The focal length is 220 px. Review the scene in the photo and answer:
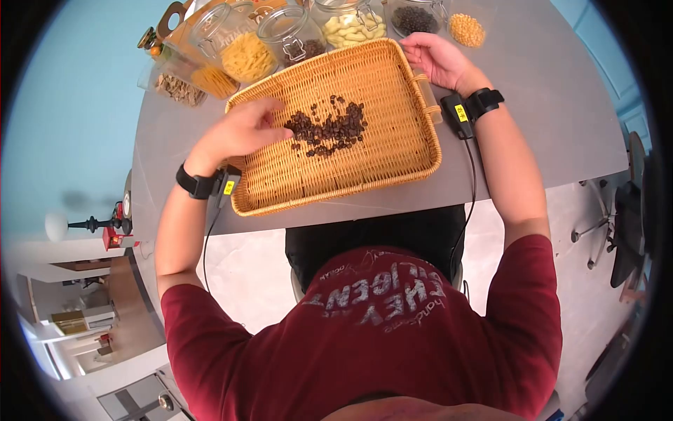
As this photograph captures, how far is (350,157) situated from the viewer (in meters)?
0.340

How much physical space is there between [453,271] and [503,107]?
1.354 feet

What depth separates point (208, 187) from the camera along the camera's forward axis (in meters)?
0.283

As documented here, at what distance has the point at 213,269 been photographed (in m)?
1.238

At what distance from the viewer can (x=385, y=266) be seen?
35.6cm

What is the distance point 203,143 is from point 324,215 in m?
0.224

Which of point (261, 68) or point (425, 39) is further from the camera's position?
point (261, 68)

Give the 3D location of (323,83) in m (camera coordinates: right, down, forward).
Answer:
(-0.010, -0.225, 0.354)

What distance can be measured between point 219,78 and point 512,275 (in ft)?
2.051

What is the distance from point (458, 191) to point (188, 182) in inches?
15.83

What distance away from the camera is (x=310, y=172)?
1.180ft

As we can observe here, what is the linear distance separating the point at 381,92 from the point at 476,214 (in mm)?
809

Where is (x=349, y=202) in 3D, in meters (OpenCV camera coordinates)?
(0.033, -0.004, 0.345)

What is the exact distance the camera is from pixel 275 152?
38.0 cm

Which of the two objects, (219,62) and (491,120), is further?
(219,62)

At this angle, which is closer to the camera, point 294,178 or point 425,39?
point 425,39

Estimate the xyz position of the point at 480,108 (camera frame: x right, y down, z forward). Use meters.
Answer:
(0.216, -0.137, 0.227)

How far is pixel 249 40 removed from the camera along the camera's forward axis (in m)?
0.323

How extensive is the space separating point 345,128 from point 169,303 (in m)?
0.387

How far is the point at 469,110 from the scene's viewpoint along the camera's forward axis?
0.242 m

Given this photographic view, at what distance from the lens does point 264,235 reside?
1310 mm
